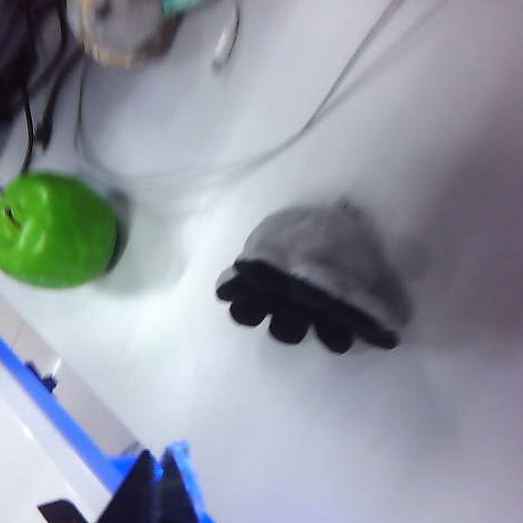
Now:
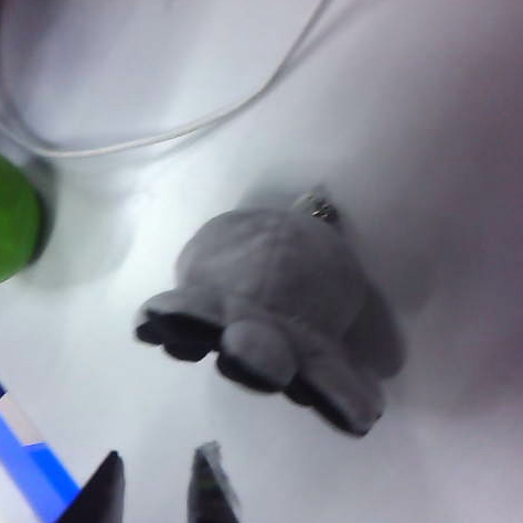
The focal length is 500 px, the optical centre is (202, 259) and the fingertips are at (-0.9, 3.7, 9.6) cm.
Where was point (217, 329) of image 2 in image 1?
[284, 275]
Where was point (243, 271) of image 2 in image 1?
[298, 240]
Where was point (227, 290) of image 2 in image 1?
[288, 252]
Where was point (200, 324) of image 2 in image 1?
[273, 272]
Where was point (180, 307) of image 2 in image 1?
[259, 259]
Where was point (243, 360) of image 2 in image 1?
[302, 295]
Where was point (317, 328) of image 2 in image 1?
[353, 275]
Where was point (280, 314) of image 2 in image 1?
[327, 265]
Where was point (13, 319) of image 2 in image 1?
[89, 317]
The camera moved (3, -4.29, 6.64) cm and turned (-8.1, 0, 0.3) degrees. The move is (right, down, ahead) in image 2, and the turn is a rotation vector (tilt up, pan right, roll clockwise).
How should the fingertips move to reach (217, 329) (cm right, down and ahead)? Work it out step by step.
Match in image 1: (284, 275)
Lens distortion: small
With the camera's turn undone = (284, 275) rotated by (8.1, 0, -0.3) degrees = (284, 204)
Shift in y = 204 − 329 = -125 px
Pixels from centre = 204 − 259 = -55 px
Depth = (focal length × move down − pixels from centre × move ahead) / shift = (500 × (-4.29) − (-55) × 6.64) / (-125) = (-2145 − (-365.2)) / (-125) = -1779.8 / (-125) = 14.2 cm
Right of the camera = (x − centre x) × depth / focal length = (217 − 202) × 14.2 / 500 = 0.4 cm
Down from the camera = (y − centre y) × depth / focal length = (329 − 259) × 14.2 / 500 = 2.0 cm
Offset = (right, down, depth) − fingertips = (0.4, 2.0, 14.2) − (-0.9, 3.7, 9.6) = (1.3, -1.7, 4.6) cm
Between the fingers? no
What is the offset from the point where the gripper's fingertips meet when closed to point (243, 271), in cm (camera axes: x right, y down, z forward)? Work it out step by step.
Match in image 1: (298, 240)
Lens distortion: small
With the camera's turn undone = (298, 240) rotated by (8.1, 0, -0.3) degrees = (299, 168)
Shift in y = 168 − 271 = -103 px
Pixels from centre = 168 − 259 = -91 px
Depth = (focal length × move down − pixels from centre × move ahead) / shift = (500 × (-4.29) − (-91) × 6.64) / (-103) = (-2145 − (-604.24)) / (-103) = -1540.76 / (-103) = 15.0 cm
Right of the camera = (x − centre x) × depth / focal length = (243 − 202) × 15.0 / 500 = 1.2 cm
Down from the camera = (y − centre y) × depth / focal length = (271 − 259) × 15.0 / 500 = 0.4 cm
Offset = (right, down, depth) − fingertips = (1.2, 0.4, 15.0) − (-0.9, 3.7, 9.6) = (2.1, -3.3, 5.4) cm
Between the fingers? no
